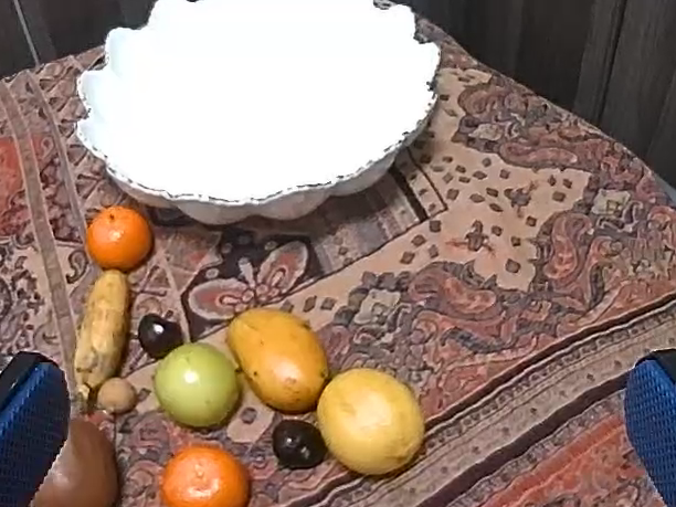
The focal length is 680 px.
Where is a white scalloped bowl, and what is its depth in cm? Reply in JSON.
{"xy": [246, 102], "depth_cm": 58.6}
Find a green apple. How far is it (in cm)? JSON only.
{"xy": [198, 387], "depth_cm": 35.7}
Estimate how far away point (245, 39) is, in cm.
61.7
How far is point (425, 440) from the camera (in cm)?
36.6
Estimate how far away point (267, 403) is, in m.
0.378
